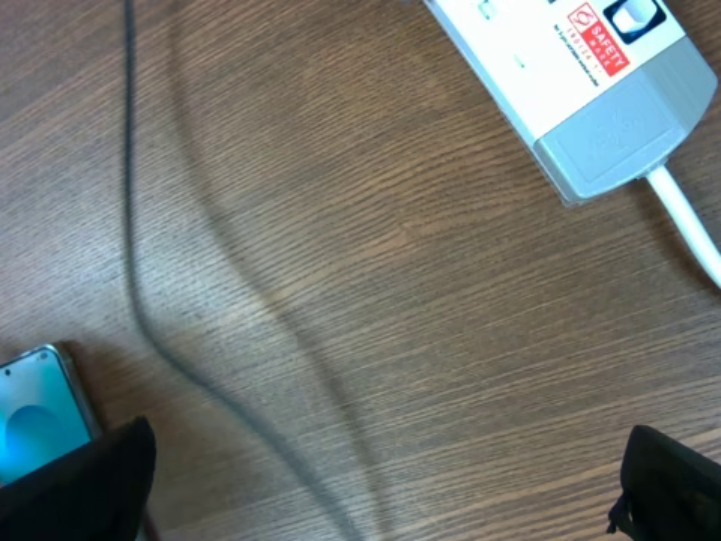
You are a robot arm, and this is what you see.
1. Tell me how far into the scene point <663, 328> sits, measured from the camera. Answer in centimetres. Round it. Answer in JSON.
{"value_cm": 19}
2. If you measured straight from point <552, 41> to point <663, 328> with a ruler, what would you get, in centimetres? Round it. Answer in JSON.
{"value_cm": 12}
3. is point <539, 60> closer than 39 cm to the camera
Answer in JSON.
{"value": true}
